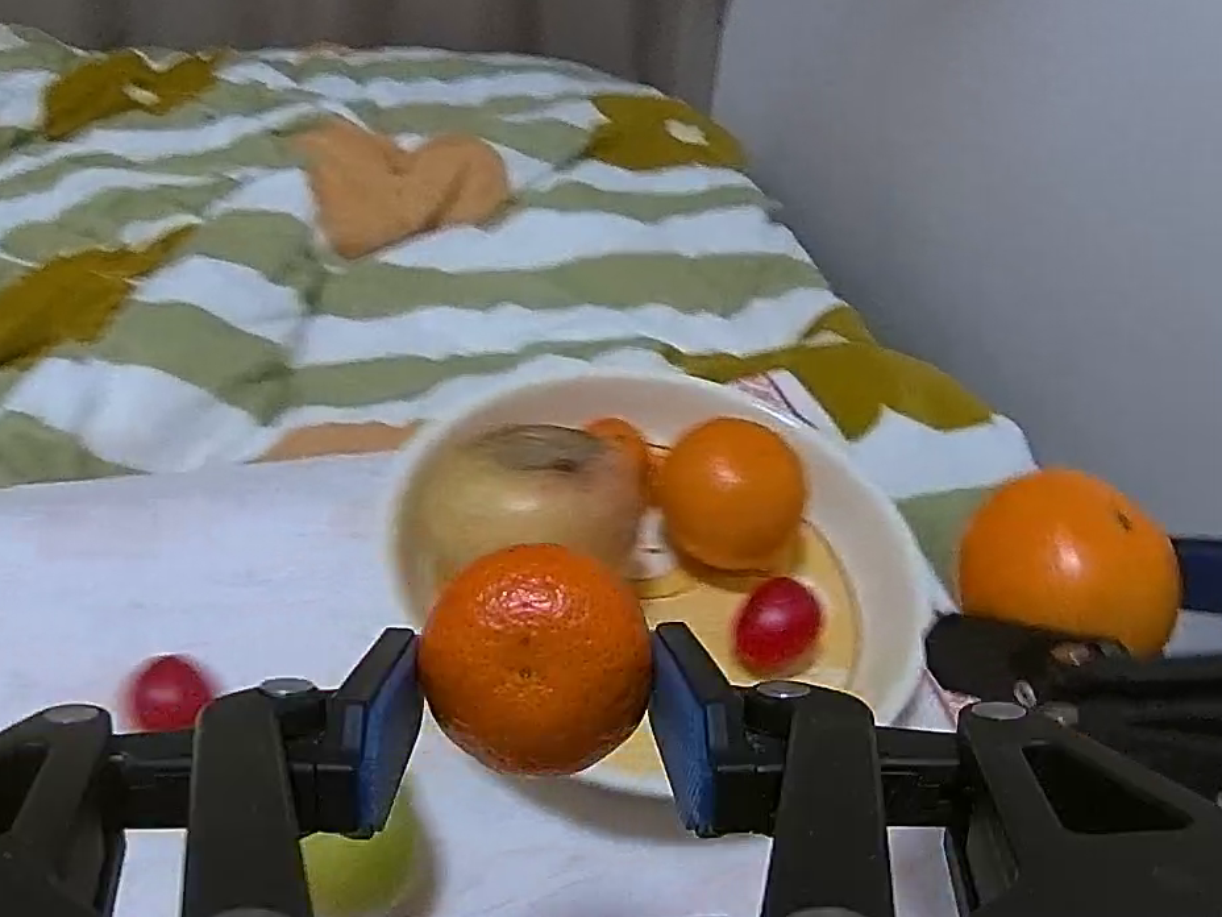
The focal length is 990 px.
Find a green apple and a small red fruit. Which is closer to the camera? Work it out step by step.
Green apple: at (358, 874), depth ≈ 22.9 cm
Small red fruit: at (784, 618), depth ≈ 32.6 cm
Comparison: 22.9 < 32.6
Answer: green apple
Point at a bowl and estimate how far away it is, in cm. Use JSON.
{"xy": [856, 523], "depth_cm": 37.7}
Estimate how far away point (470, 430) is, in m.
0.38
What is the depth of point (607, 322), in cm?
81.3
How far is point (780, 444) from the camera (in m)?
0.36
